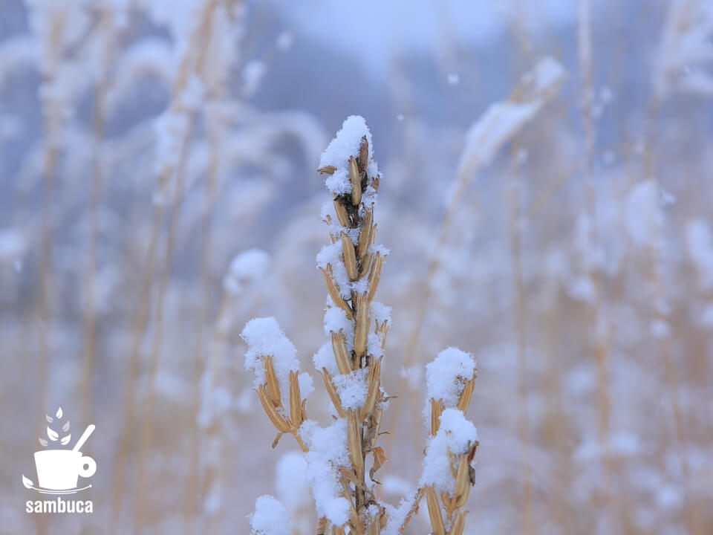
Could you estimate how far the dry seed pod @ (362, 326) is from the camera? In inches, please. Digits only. 10.8
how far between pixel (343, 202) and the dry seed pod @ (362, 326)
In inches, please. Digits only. 1.9
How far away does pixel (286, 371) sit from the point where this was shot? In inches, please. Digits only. 11.4
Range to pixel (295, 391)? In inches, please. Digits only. 11.3
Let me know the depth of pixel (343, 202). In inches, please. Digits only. 10.8
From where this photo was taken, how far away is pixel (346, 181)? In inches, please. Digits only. 10.8
